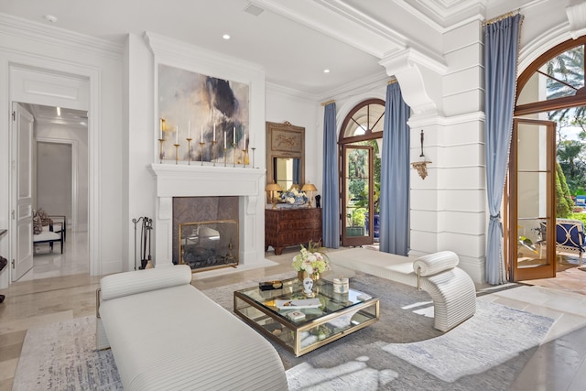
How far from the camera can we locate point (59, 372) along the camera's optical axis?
6.98ft

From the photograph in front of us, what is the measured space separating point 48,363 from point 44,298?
168cm

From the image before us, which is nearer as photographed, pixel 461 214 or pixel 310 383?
pixel 310 383

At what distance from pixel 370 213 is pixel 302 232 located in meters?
1.58

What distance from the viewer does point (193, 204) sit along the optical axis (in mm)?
4879

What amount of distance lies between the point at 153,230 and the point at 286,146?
10.5 feet

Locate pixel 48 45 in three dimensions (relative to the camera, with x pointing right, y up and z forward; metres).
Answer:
(-3.20, 1.96, 4.12)

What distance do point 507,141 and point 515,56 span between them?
1.02m

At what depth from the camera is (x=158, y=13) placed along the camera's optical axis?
147 inches

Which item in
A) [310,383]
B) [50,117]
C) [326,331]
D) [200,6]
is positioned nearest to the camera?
[310,383]

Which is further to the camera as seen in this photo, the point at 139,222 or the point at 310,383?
the point at 139,222

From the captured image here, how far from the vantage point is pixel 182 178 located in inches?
174

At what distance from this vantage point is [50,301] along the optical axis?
11.4 ft

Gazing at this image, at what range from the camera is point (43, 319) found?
301cm

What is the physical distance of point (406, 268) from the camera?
3197mm

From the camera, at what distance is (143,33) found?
13.8ft

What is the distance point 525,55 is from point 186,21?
4195mm

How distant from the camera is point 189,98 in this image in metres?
4.67

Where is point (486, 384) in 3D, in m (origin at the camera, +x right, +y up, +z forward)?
(1.23, -1.19, 2.00)

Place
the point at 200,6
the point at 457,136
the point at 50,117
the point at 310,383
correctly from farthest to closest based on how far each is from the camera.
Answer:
the point at 50,117, the point at 457,136, the point at 200,6, the point at 310,383

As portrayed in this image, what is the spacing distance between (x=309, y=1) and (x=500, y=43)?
2701 millimetres

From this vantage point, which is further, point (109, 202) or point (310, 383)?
point (109, 202)

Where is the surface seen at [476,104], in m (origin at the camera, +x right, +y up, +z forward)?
(2.39, 1.18, 4.11)
